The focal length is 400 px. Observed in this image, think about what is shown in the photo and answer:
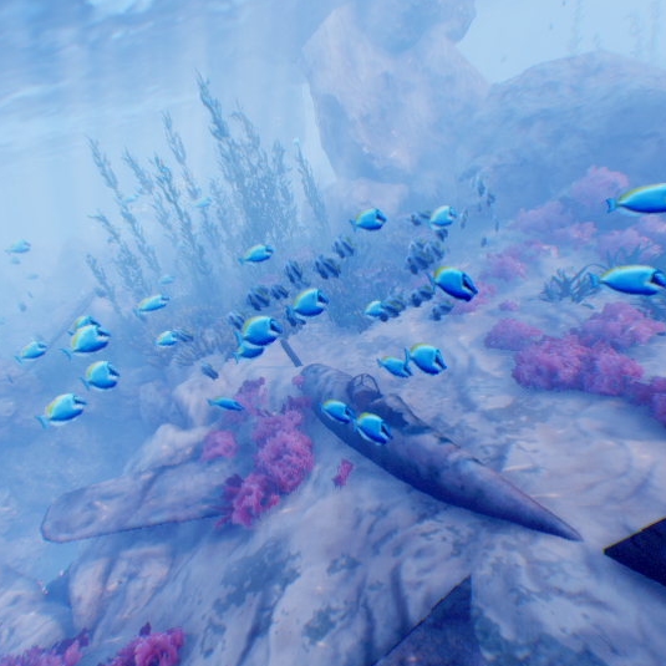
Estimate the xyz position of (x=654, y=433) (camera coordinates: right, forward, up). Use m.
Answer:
(4.46, 5.78, -1.42)

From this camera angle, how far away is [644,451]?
537cm

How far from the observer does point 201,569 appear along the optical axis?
6.57m

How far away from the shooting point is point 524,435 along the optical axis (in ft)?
21.9

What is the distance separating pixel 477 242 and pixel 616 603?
537 inches

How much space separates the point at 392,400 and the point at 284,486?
2605mm

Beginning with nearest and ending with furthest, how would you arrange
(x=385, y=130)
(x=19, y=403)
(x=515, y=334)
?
(x=515, y=334)
(x=19, y=403)
(x=385, y=130)

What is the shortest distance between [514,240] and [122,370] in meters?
15.9

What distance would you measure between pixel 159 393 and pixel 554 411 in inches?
465

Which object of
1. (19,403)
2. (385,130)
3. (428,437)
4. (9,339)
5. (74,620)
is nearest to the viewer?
(428,437)

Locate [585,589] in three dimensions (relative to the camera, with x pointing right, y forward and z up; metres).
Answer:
(2.19, 3.53, -2.24)

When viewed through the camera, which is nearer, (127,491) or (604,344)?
(127,491)

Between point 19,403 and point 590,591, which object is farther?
point 19,403

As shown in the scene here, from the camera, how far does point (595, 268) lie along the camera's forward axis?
1219 cm

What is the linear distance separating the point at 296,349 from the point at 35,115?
28175 millimetres

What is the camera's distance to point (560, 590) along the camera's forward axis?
360 cm

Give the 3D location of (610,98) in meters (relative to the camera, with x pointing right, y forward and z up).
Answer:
(9.39, 14.42, 7.93)

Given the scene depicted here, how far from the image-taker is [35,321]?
86.5 ft

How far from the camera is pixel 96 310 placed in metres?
20.2

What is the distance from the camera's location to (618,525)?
412cm

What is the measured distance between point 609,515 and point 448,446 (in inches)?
80.8

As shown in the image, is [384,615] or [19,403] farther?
[19,403]

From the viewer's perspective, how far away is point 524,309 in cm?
1156
